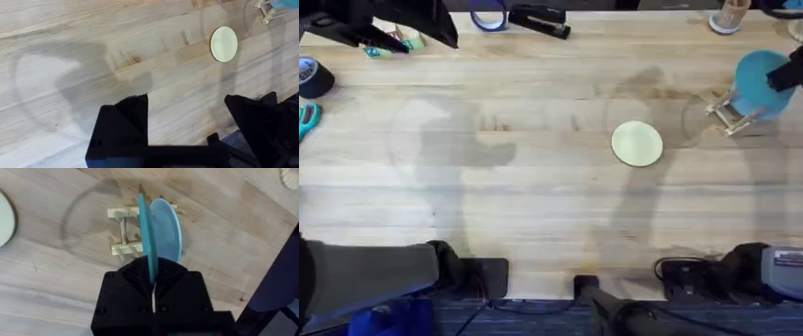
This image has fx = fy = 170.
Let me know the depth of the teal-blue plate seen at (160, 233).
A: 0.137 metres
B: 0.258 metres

B

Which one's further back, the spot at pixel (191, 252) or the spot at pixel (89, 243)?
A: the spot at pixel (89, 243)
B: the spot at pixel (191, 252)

B

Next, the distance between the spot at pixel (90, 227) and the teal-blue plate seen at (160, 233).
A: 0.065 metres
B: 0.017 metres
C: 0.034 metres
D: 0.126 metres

D

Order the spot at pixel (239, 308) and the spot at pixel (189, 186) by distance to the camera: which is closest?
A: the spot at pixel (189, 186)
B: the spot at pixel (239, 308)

A

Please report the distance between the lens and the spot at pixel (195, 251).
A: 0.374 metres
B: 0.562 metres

A

